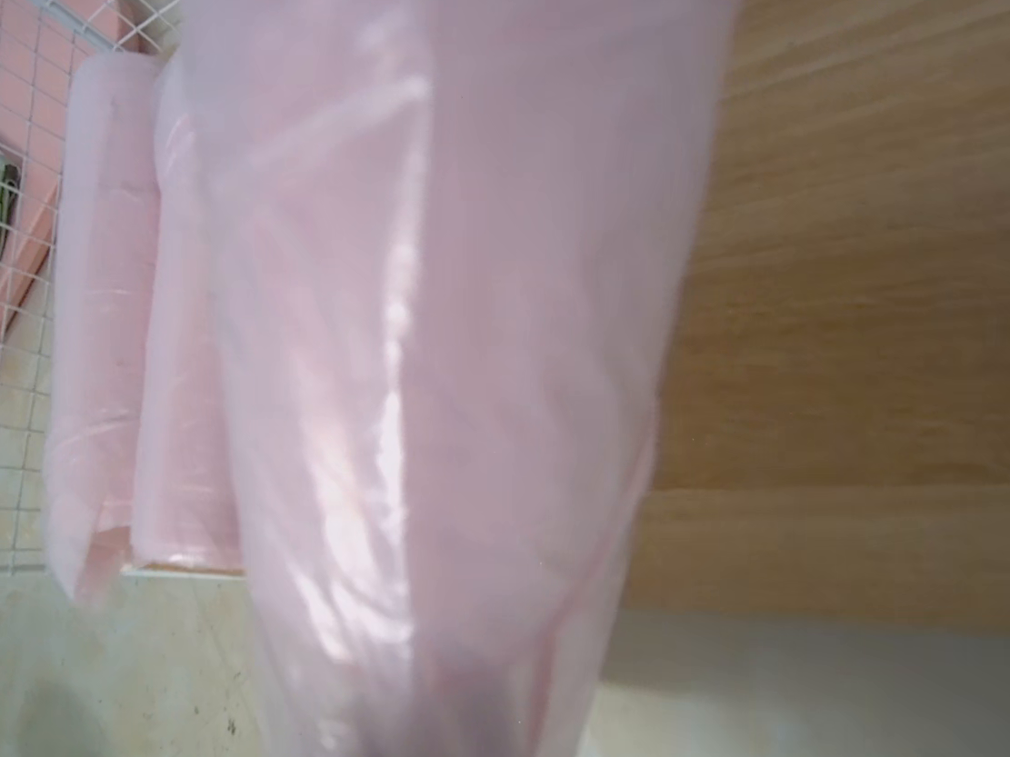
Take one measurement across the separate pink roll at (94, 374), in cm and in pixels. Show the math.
Real size ≈ 14.8 cm
Edge pixels: (75, 598), (122, 53)
Size in pixels = sqrt((122 - 75)^2 + (598 - 53)^2) = 547 px
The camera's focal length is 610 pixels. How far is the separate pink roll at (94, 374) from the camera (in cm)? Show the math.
Depth = focal length * real size / size in pixels = 610 * 14.8 / 547 = 16.5 cm
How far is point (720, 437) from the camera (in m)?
0.119
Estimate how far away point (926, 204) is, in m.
0.106
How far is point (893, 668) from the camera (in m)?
0.108
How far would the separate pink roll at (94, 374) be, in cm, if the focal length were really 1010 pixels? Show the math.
Depth = focal length * real size / size in pixels = 1010 * 14.8 / 547 = 27.3 cm
